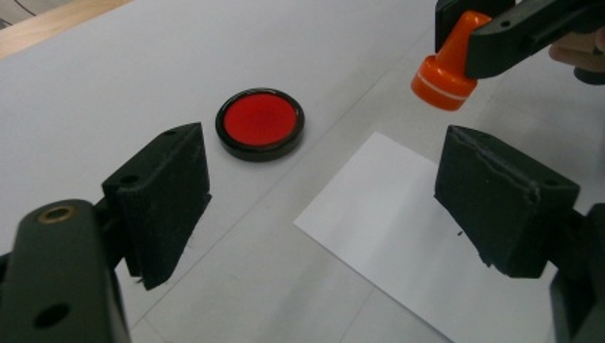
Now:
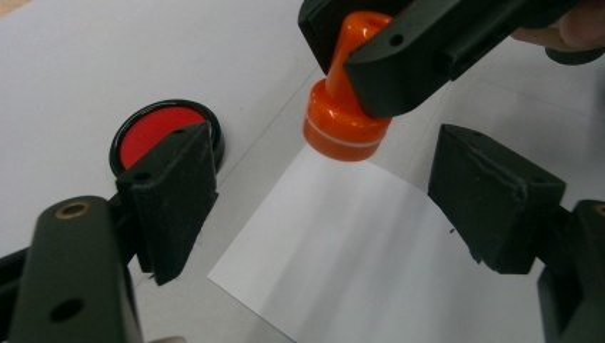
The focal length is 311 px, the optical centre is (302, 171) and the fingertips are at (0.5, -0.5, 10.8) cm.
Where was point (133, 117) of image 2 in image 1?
[229, 101]
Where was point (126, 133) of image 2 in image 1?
[225, 114]
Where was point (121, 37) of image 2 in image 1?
[212, 38]
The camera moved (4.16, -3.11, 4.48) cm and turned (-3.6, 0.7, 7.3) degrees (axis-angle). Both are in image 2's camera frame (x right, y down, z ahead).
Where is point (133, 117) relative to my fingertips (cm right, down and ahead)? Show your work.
Same point in image 1: (229, 101)
Lens distortion: small
With the camera's turn undone = (229, 101) rotated by (3.6, -0.7, -7.3) degrees = (214, 90)
Shift in x = 214 − 133 = 81 px
Pixels from centre = 214 − 302 = -88 px
Depth = (focal length × move right − pixels from centre × move ahead) ÷ shift = (311 × 4.16 − (-88) × 4.48) ÷ 81 = (1293.76 − (-394.24)) ÷ 81 = 1688 ÷ 81 = 20.8 cm
Right of the camera ≈ -11.5 cm
Down from the camera ≈ -3.6 cm
Offset = (right, down, depth) − fingertips = (-11.5, -3.6, 20.8) − (0.5, -0.5, 10.8) = (-12.0, -3.1, 10.0) cm
Would closing now pinch that exact spot? no
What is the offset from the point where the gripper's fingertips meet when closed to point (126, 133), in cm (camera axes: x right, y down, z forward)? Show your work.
Same point in image 1: (225, 114)
Lens distortion: small
With the camera's turn undone = (225, 114) rotated by (3.6, -0.7, -7.3) degrees = (212, 104)
Shift in x = 212 − 126 = 86 px
Pixels from centre = 212 − 302 = -90 px
Depth = (focal length × move right − pixels from centre × move ahead) ÷ shift = (311 × 4.16 − (-90) × 4.48) ÷ 86 = (1293.76 − (-403.2)) ÷ 86 = 1696.96 ÷ 86 = 19.7 cm
Right of the camera ≈ -11.3 cm
Down from the camera ≈ -2.4 cm
Offset = (right, down, depth) − fingertips = (-11.3, -2.4, 19.7) − (0.5, -0.5, 10.8) = (-11.8, -1.9, 8.9) cm
Would closing now pinch that exact spot? no
